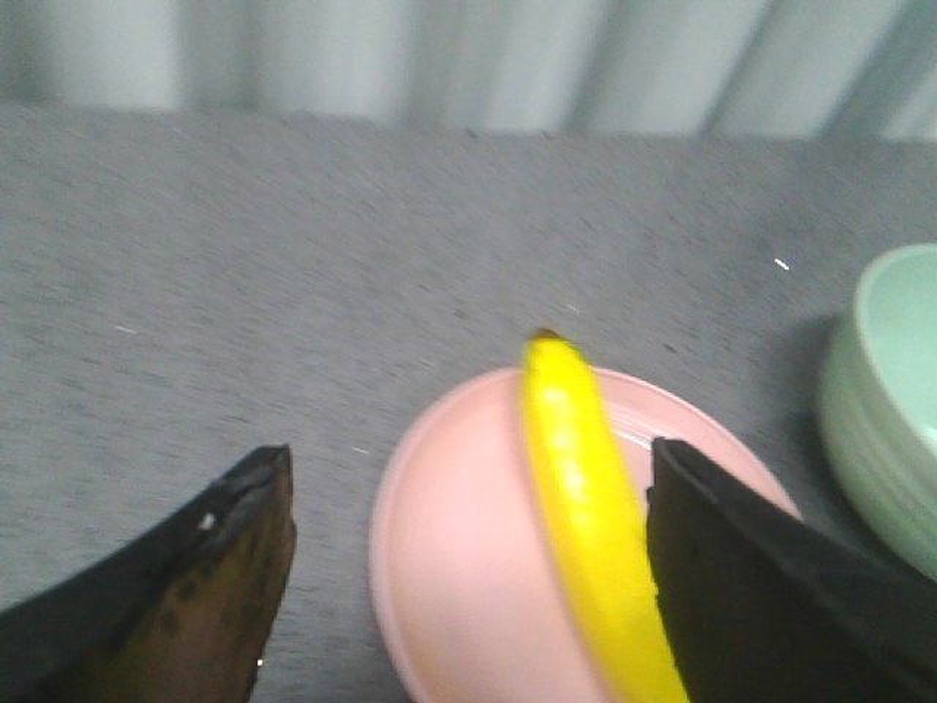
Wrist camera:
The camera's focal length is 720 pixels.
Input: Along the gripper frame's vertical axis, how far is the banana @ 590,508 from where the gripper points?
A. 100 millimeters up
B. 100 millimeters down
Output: B
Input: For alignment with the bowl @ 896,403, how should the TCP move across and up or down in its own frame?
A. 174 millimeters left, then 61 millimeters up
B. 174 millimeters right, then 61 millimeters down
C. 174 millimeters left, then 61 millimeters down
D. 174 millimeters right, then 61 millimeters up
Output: B
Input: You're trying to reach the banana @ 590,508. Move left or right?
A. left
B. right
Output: B
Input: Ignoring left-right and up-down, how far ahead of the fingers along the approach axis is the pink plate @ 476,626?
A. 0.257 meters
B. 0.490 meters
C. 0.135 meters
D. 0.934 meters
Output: C
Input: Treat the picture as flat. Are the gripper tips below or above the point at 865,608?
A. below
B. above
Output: B
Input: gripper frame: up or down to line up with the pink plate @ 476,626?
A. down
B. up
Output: A
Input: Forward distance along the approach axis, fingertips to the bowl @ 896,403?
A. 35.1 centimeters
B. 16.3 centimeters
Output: B
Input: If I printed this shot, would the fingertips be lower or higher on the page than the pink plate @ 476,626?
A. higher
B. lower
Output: A
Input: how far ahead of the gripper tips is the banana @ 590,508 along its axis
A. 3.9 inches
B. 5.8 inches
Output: B
